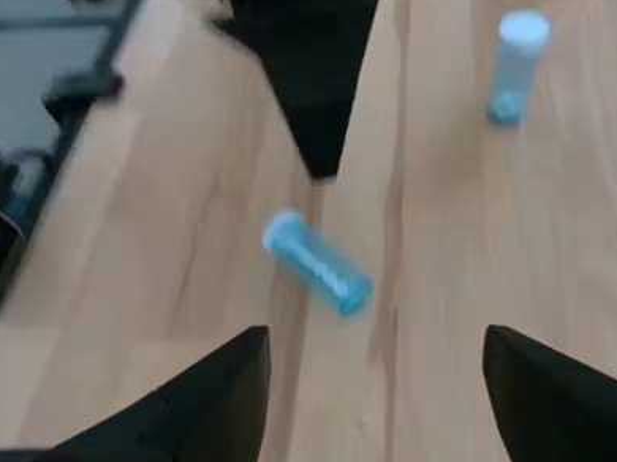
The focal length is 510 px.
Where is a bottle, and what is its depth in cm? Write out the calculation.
Position in the image: (336, 279)
Opposite edges: (272, 222), (364, 306)
Size in the image = sqrt((364 - 272)**2 + (306 - 222)**2) = 125 px
Actual size ~ 6.6 cm
Depth = focal length * actual size / size in the image = 510 * 6.6 / 125 = 26.9 cm
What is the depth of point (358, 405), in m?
0.244
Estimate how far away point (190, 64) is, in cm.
39.3
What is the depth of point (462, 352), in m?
0.250
